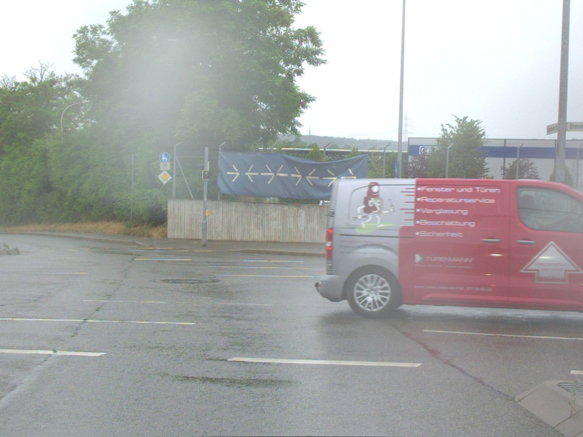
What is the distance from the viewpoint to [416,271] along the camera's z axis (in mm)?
15992

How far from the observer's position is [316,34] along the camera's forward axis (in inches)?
1984

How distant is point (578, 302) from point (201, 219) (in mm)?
31383

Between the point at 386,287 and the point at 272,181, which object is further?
the point at 272,181

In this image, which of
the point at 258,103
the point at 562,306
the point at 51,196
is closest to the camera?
the point at 562,306

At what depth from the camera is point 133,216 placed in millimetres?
60248

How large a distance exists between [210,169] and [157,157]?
5147mm

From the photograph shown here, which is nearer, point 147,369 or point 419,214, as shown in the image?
point 147,369

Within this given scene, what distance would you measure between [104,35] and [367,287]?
4455 cm

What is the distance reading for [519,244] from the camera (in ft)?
51.6

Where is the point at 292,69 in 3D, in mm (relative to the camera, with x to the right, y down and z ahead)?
(20, -5773, 48751)

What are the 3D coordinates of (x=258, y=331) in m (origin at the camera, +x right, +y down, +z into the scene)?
(-0.38, 1.29, 14.28)

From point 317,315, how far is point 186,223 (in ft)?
101

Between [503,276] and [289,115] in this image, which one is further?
[289,115]

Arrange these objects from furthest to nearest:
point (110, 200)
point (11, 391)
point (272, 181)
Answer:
point (110, 200), point (272, 181), point (11, 391)

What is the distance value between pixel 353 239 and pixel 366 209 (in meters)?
0.42

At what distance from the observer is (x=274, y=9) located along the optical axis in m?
47.8

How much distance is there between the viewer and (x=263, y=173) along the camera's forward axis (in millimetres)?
44202

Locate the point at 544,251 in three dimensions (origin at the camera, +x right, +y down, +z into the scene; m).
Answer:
(3.17, 0.42, 15.65)

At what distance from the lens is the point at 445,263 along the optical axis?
15917 millimetres

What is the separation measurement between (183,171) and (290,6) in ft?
28.3

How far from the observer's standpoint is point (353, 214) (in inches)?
639

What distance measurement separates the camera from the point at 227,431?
26.9 ft
